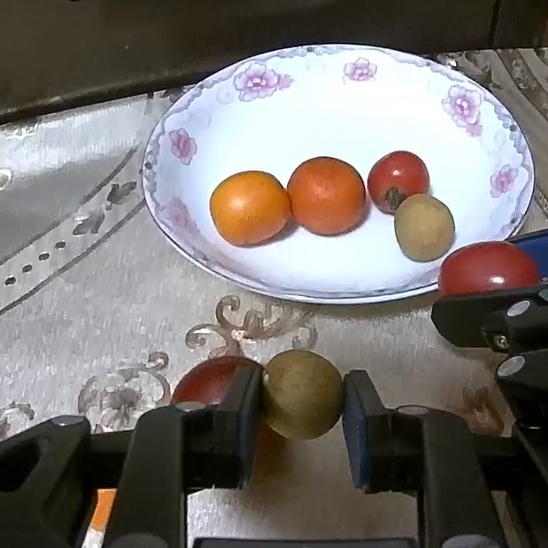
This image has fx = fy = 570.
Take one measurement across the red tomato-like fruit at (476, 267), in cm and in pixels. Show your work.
Actual size ~ 3.2 cm
Opposite edges: (439, 273), (533, 260)
Apparent size = sqrt((533 - 439)**2 + (273 - 260)**2) = 95 px
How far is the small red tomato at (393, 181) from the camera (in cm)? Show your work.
Actual size ~ 2.9 cm
Opposite edges: (370, 196), (423, 163)
Apparent size = sqrt((423 - 370)**2 + (196 - 163)**2) = 62 px
Depth = focal length * actual size / apparent size = 570 * 2.9 / 62 = 26.7 cm
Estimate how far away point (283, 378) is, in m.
0.142
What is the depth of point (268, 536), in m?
0.175
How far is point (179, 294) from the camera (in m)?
0.244
